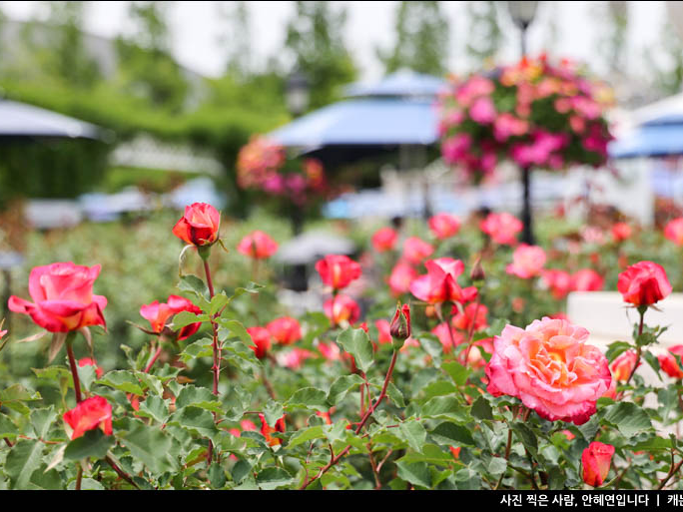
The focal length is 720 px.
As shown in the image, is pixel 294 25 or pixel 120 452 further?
pixel 294 25

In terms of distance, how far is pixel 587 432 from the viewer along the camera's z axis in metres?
1.09

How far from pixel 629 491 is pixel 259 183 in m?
8.18

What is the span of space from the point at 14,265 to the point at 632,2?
3.54 meters

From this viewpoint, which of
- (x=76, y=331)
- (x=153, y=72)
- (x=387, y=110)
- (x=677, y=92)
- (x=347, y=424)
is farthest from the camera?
(x=153, y=72)

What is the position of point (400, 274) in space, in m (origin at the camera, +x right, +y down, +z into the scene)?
(0.18, 0.06, 2.22)

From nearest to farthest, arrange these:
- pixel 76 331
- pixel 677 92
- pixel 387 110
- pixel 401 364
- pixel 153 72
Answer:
pixel 76 331 → pixel 401 364 → pixel 387 110 → pixel 677 92 → pixel 153 72

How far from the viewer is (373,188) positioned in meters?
21.5

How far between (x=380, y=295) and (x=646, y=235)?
2.52m

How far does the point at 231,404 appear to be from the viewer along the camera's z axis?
1046mm

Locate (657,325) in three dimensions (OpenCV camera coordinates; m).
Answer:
(0.55, 0.12, 1.26)

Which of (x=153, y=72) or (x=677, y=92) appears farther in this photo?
(x=153, y=72)

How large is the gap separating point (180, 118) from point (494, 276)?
18.2m

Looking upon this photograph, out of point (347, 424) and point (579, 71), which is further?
point (579, 71)

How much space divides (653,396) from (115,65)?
30.8m

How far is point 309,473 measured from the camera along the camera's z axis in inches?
41.2

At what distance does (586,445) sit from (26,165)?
1578 cm

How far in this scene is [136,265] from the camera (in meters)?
4.36

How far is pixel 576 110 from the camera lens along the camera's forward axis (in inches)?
177

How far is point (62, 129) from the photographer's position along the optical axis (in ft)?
20.6

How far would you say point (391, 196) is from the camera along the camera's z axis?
18645 mm

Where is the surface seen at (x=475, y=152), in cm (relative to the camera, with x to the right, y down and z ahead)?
(90, -69, 484)

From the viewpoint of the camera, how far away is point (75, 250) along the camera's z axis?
5.11 m
